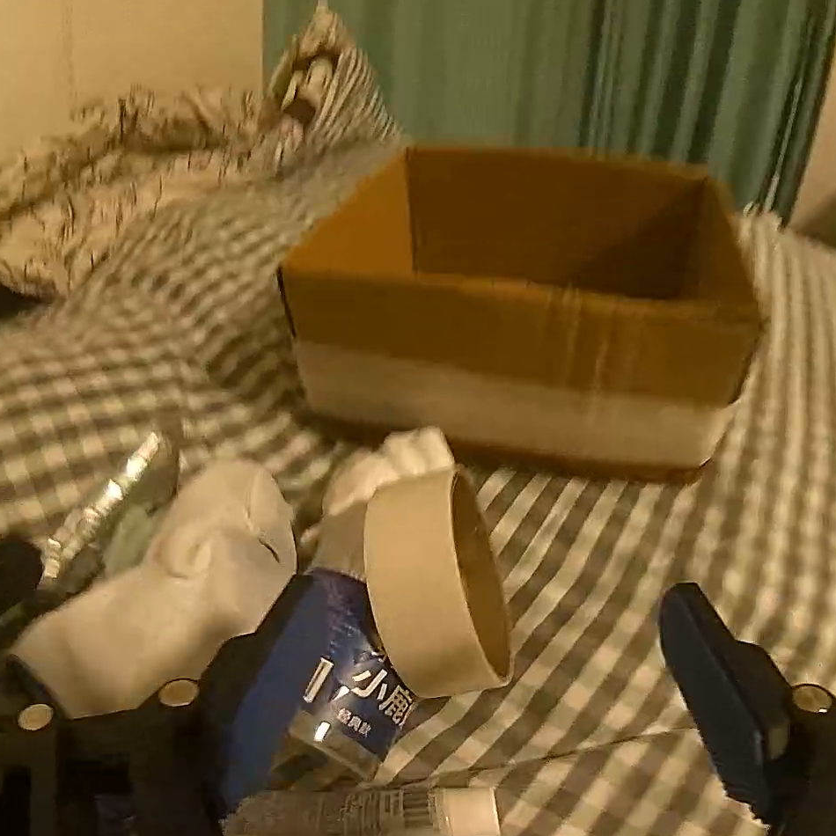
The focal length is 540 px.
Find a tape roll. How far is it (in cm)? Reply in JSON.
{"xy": [434, 582], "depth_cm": 15.8}
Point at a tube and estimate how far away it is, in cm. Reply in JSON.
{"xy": [365, 810], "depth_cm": 14.4}
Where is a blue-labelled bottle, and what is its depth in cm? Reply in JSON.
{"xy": [355, 696], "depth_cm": 15.2}
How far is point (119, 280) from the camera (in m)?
0.314
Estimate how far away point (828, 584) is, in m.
0.220
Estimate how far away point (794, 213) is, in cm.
176.9
